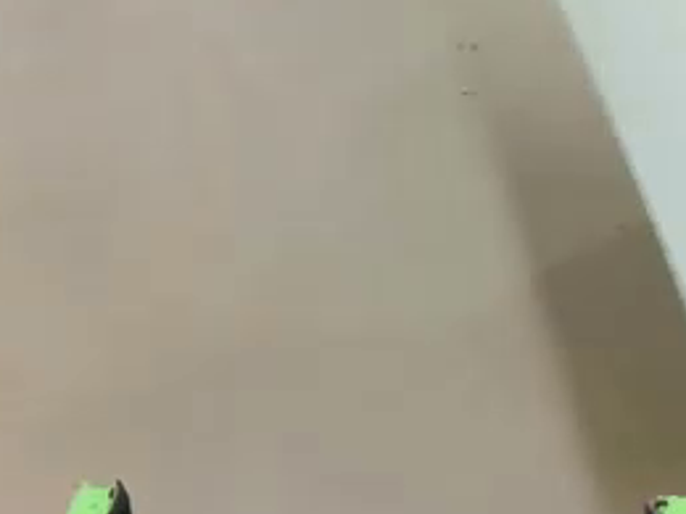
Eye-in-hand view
the surface at <510, 386> camera distance: 57 cm
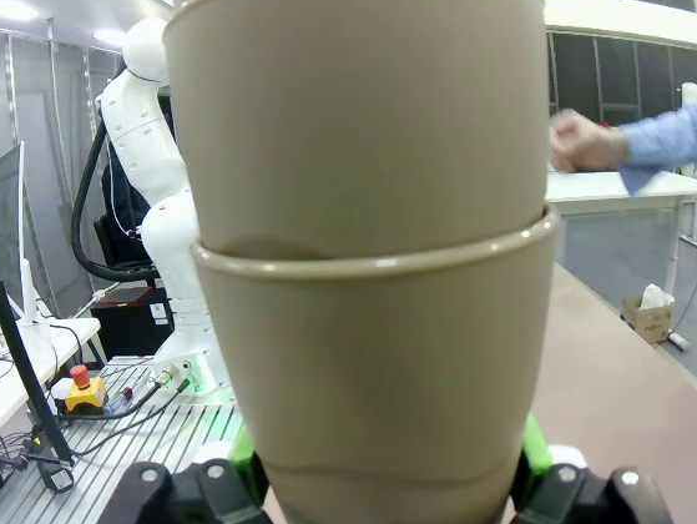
the surface at <392, 190> camera distance: 6 cm
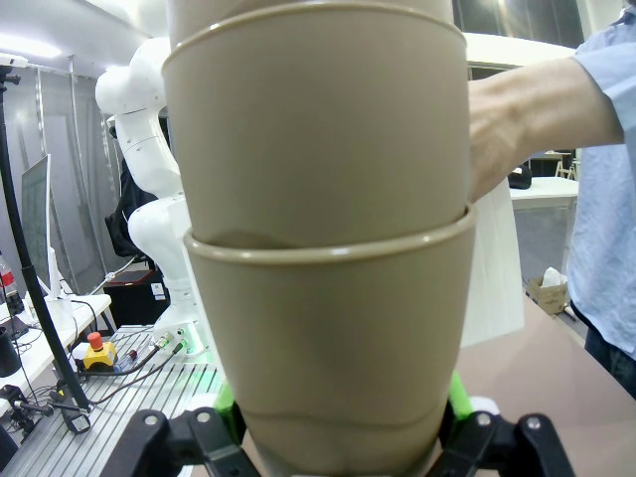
the surface at <449, 423> camera distance: 9 cm
